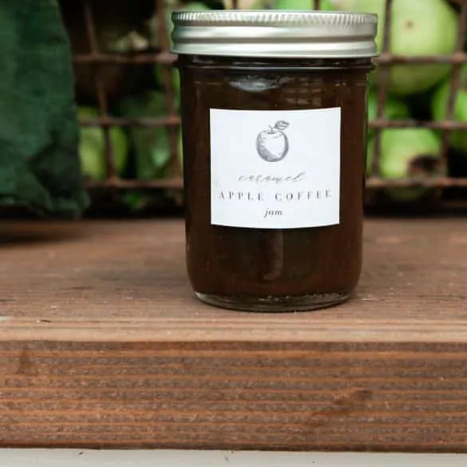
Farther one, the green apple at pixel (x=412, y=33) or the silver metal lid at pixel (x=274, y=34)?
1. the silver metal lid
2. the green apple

2

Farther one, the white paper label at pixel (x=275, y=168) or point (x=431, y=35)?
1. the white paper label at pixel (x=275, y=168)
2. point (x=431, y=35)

2

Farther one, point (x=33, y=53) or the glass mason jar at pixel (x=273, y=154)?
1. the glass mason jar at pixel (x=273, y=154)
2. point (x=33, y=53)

2

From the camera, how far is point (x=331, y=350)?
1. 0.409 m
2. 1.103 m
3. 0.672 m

1

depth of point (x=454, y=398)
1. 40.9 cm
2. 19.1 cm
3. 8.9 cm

1

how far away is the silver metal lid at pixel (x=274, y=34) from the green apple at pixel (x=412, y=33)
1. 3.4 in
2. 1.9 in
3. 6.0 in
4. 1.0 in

3

